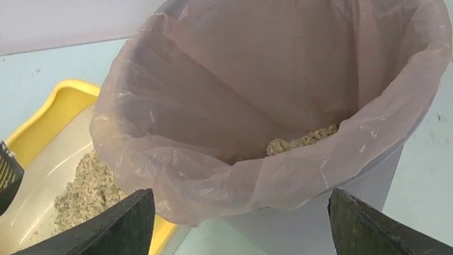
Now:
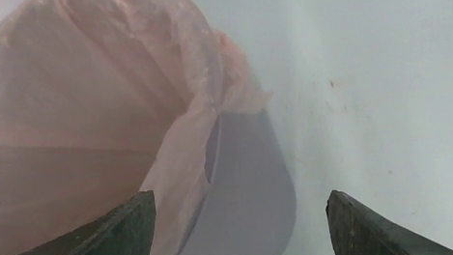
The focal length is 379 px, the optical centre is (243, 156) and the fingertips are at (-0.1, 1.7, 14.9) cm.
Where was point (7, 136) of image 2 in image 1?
[195, 51]
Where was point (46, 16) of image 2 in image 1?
out of view
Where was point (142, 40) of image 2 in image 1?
[359, 5]
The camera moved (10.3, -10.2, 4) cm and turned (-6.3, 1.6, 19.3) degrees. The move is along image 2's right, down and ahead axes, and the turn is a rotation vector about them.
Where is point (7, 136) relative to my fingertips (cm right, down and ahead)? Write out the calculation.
Match in image 1: (195, 51)
Lens distortion: small
Corrected for the turn = (195, 51) rotated by (6.3, -1.6, -19.3) degrees = (142, 30)
Shift in x = 142 - 7 = 135 px
Pixels from centre = 142 - 243 = -101 px
Depth = (focal length · move right - pixels from centre · move ahead) / shift = (379 · 10.3 - (-101) · 4) / 135 = (3903.7 - (-404)) / 135 = 4307.7 / 135 = 31.9 cm
Right of the camera ≈ -20.2 cm
Down from the camera ≈ -1.7 cm
From the fingertips = (right, down, depth) - fingertips = (-20.2, -1.7, 31.9) - (-0.1, 1.7, 14.9) = (-20.1, -3.4, 17.0) cm
Between the fingers? no
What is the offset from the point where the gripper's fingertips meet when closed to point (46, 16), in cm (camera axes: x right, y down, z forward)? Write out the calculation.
Match in image 1: out of view, so can't triangulate
Depth by eye ≈ 28.0 cm
Right of the camera ≈ -14.7 cm
Down from the camera ≈ -10.5 cm
From the fingertips = (right, down, depth) - fingertips = (-14.7, -10.5, 28.0) - (-0.1, 1.7, 14.9) = (-14.6, -12.2, 13.1) cm
Between the fingers? no
